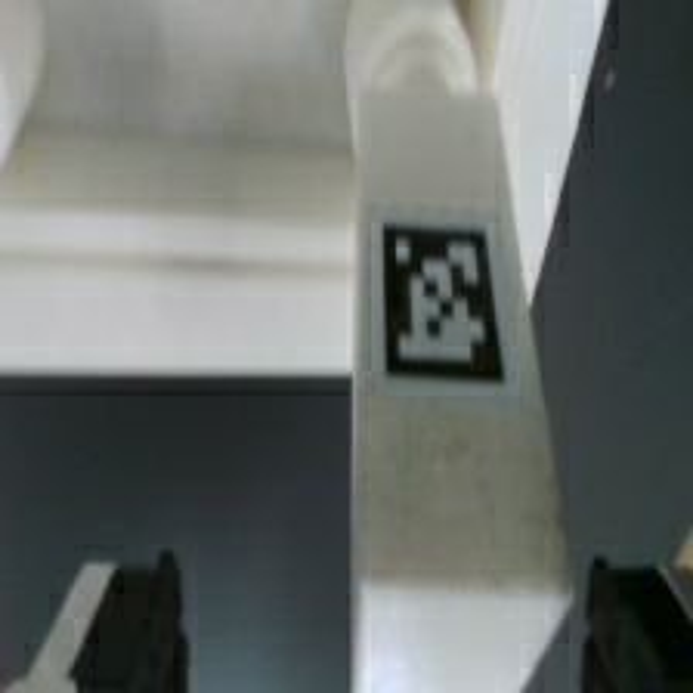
- farther from lens, point 81,341 or point 323,385: point 323,385
- point 26,409 z-depth: 17.4 cm
- farther-by point 72,471 vs point 388,196: 8.9 cm
- point 434,518 observed depth: 7.6 cm
- depth reading for point 459,245: 9.5 cm
